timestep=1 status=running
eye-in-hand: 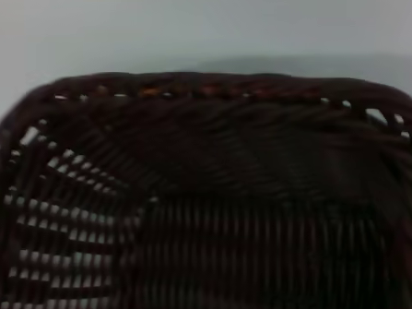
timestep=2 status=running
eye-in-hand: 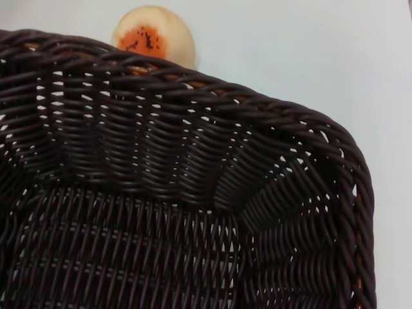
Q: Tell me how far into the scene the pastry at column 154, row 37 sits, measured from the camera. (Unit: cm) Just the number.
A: 25.3
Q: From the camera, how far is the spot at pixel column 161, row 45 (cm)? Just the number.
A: 25.3
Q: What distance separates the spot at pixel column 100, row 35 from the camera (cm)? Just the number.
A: 32.4
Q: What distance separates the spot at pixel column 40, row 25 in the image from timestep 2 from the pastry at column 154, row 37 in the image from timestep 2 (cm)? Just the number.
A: 12.5
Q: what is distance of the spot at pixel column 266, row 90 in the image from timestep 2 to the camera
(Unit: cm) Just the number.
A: 33.7
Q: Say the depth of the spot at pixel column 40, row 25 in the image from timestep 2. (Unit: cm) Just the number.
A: 32.0
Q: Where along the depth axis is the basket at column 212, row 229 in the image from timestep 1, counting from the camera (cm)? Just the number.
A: 34.9
